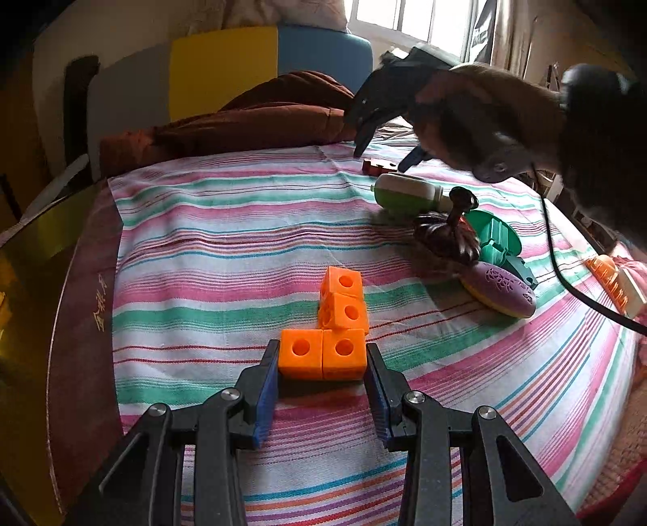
Input: How far is the dark brown ornament at pixel (445,235) from where the picture was taken?
a. 0.337 m b. 0.168 m c. 0.238 m d. 0.479 m
Output: b
Input: How far is the point at (469,302) from where the picture was taken?
a. 0.165 m b. 0.273 m
Output: a
Input: How far is the striped cloth at pixel (227,251) from where the picture was taken?
a. 0.170 m b. 0.097 m c. 0.055 m d. 0.300 m
Output: a
Input: How far is the brown quilt at pixel (251,121) from where the picture was taken?
a. 0.146 m b. 0.609 m c. 0.298 m
Output: c
Input: How far is the point at (271,374) from where the picture was taken?
a. 0.154 m b. 0.094 m c. 0.251 m d. 0.057 m
Output: b
